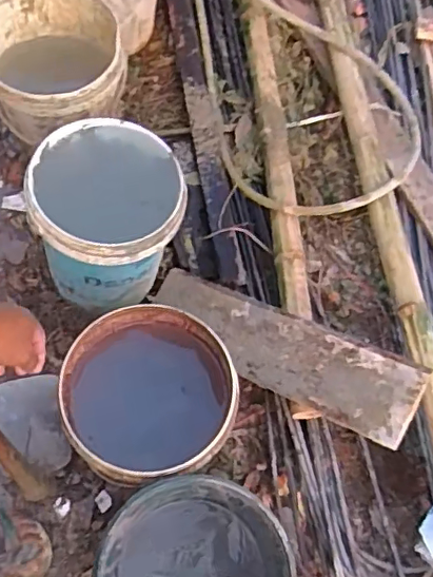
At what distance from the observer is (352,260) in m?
1.536

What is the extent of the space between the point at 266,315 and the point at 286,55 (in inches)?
35.31

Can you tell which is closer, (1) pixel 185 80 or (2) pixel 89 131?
(2) pixel 89 131

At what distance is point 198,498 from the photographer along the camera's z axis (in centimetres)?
108.8

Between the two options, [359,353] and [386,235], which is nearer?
[359,353]

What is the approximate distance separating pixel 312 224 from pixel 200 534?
32.91 inches

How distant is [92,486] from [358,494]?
22.94 inches

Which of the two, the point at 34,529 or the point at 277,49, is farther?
the point at 277,49

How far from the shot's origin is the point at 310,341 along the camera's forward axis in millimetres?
1242

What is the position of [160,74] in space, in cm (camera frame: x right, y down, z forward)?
(-16.1, -60.7, 174.3)

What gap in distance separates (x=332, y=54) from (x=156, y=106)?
488 millimetres

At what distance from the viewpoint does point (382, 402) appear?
44.78 inches

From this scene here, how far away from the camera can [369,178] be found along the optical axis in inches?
55.86

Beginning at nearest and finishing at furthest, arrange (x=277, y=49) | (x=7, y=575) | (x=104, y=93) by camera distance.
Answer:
(x=7, y=575)
(x=104, y=93)
(x=277, y=49)

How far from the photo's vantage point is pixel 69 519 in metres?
1.218

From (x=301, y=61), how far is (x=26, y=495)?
1.353 metres

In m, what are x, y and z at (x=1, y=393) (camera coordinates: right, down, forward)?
(-0.484, 0.237, 1.309)

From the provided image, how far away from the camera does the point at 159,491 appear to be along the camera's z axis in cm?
93.4

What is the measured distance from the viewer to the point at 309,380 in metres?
1.205

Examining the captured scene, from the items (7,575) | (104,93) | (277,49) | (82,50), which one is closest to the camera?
(7,575)

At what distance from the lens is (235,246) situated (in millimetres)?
1408

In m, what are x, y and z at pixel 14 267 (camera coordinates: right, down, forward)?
(-0.489, -0.050, 1.428)

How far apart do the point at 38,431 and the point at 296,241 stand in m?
0.719
